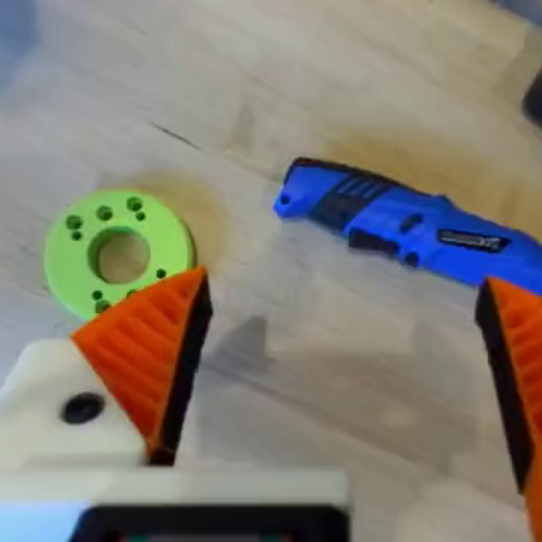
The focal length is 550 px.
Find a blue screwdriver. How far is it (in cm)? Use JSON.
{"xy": [399, 223], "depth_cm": 36.6}
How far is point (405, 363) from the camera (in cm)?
39.2
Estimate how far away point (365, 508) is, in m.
0.37
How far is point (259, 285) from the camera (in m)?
0.38
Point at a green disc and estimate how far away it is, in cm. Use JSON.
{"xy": [115, 211], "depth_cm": 35.5}
